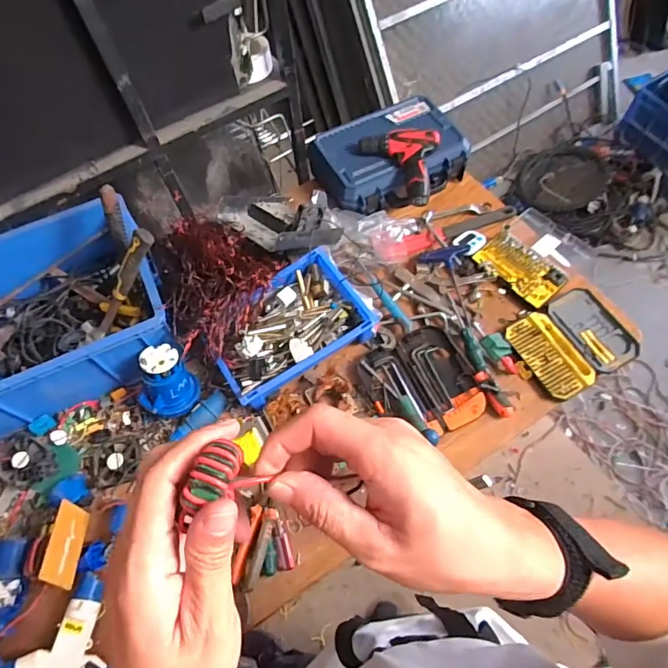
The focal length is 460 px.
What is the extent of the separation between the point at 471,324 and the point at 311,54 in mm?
1563

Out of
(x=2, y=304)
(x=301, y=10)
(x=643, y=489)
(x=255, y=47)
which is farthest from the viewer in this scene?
(x=301, y=10)

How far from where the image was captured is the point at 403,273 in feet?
3.456

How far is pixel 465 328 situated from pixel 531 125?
168.2 cm

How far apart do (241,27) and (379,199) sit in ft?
1.589

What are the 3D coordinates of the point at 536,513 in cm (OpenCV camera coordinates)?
(11.6, 10.2, 26.1)

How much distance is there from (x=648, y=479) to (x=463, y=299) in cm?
113.8

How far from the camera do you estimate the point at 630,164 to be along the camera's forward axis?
2.076 meters

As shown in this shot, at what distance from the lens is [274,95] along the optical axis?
1.141m

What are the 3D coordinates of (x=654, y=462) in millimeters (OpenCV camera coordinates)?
(1154, 463, 1646)

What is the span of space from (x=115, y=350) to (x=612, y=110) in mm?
2656

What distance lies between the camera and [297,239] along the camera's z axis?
93.9 centimetres

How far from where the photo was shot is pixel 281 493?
0.214m

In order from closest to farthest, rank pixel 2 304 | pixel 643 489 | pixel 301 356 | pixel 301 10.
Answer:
pixel 301 356, pixel 2 304, pixel 643 489, pixel 301 10

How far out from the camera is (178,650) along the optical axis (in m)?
0.187

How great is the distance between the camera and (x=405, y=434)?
0.728ft

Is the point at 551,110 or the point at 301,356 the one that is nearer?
the point at 301,356

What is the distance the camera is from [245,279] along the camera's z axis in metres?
0.885

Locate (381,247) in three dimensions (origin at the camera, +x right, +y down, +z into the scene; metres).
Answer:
(0.111, -0.203, 1.074)

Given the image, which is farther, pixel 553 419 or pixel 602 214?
pixel 602 214

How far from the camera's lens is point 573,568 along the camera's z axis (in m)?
0.238

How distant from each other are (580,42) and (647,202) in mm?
788

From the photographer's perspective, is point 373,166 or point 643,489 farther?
point 643,489
